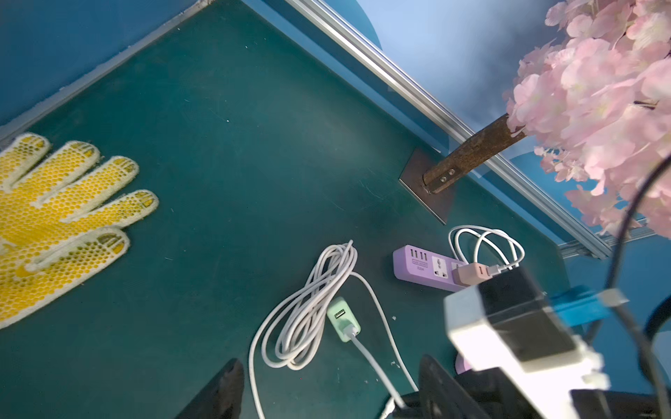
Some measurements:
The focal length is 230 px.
[request] If you sort the purple power strip near (423, 266) and the yellow dotted glove near (61, 239) by x ascending, which is at index 0, the yellow dotted glove near (61, 239) or the purple power strip near (423, 266)?
[reply] the yellow dotted glove
[request] If this image were displayed mirrored, would the yellow dotted glove near (61, 239) show up on the left or right half?
[reply] right
